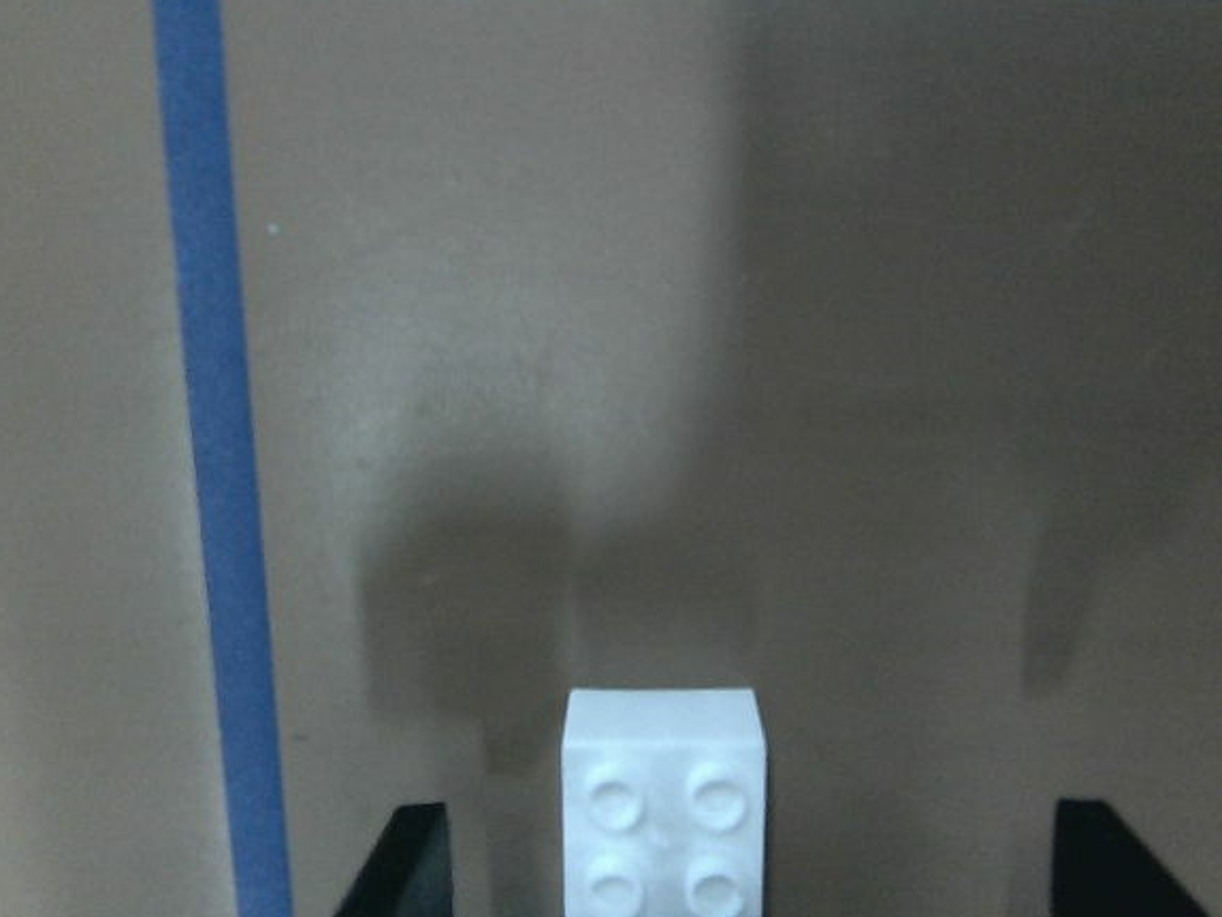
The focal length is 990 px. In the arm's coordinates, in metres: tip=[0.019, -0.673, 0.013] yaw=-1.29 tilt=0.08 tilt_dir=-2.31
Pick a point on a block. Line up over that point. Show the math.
Block: pixel (664, 834)
Where the gripper would land: (756, 812)
Error right in the picture ≈ -0.016 m
Error up in the picture ≈ -0.004 m
Picture right, in the arm's axes = (cos(yaw), sin(yaw)) = (cos(-1.29), sin(-1.29)) = (0.277, -0.961)
Picture up, in the arm's axes = (-sin(yaw), cos(yaw)) = (0.961, 0.277)
Move = error right × picture right + error up × picture up = -0.016 × (0.277, -0.961) + (-0.004) × (0.961, 0.277) = (-0.008, 0.014) m
Goal = tip + move = (0.019, -0.673) + (-0.008, 0.014) = (0.011, -0.659) m
Length of the move = √((-0.008)² + 0.014²) = 0.016 m
Lined up before moving (within 0.02 m)? 0.016 < 0.02, so yes
